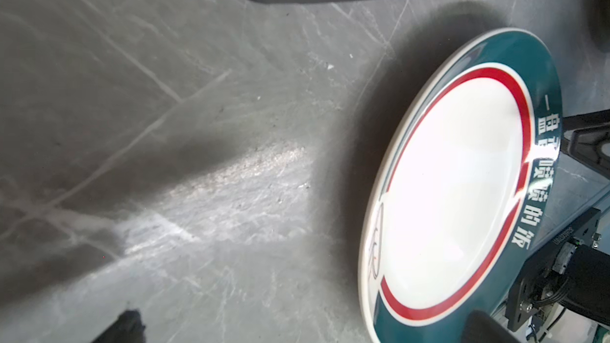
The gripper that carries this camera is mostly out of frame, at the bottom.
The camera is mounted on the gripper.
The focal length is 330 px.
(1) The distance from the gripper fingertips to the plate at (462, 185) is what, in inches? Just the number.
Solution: 6.5
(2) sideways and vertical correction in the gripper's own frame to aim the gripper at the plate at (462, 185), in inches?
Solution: right 4.2 and down 1.3
